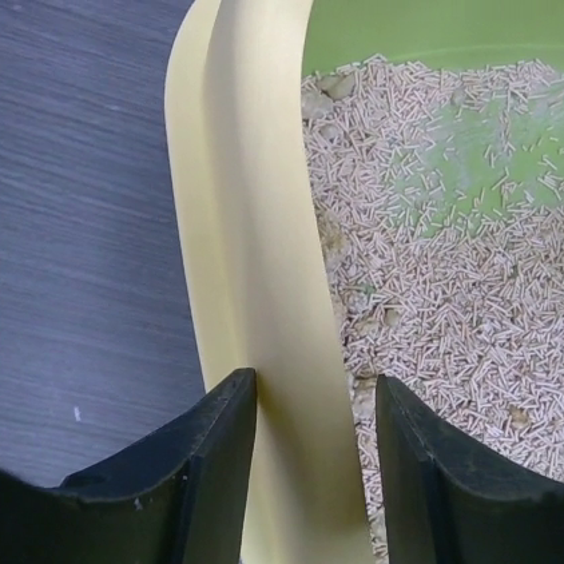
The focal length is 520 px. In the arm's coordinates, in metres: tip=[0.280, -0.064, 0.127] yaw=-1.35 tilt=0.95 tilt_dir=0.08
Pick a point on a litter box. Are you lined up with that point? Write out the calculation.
Litter box: at (243, 54)
Going straight down, the gripper lands at: (314, 382)
Error right in the picture ≈ -0.021 m
Error up in the picture ≈ 0.084 m
Picture right, in the arm's axes = (cos(yaw), sin(yaw)) = (cos(-1.35), sin(-1.35)) = (0.219, -0.976)
Picture up, in the arm's axes = (-sin(yaw), cos(yaw)) = (0.976, 0.219)
Move = error right × picture right + error up × picture up = -0.021 × (0.219, -0.976) + 0.084 × (0.976, 0.219) = (0.077, 0.039) m
New position = tip + move = (0.280, -0.064) + (0.077, 0.039) = (0.357, -0.025) m
Distance to move = √(0.077² + 0.039²) = 0.086 m
Lined up (within 0.02 m)? 0.086 ≥ 0.02, so no
